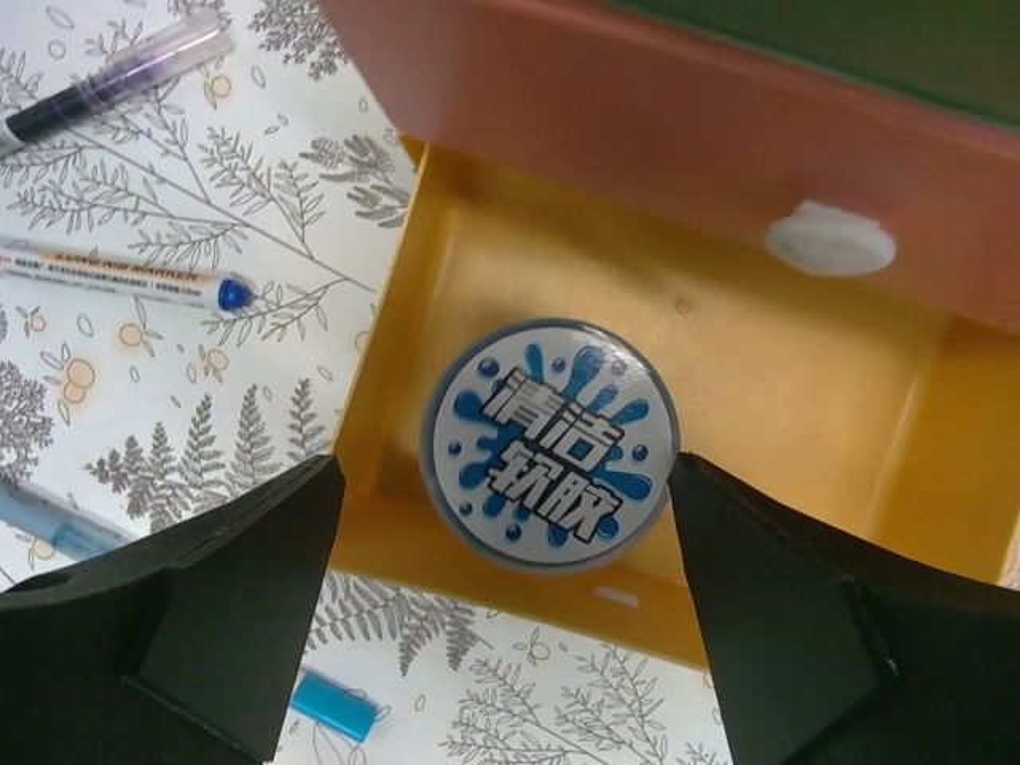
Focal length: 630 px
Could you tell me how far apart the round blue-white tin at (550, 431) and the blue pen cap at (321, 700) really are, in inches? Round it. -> 6 in
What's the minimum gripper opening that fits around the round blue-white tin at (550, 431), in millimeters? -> 60 mm
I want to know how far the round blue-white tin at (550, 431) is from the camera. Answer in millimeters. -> 150 mm
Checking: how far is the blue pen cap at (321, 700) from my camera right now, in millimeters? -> 224 mm
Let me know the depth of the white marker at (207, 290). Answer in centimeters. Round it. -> 22 cm
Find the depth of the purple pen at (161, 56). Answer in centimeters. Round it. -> 22 cm
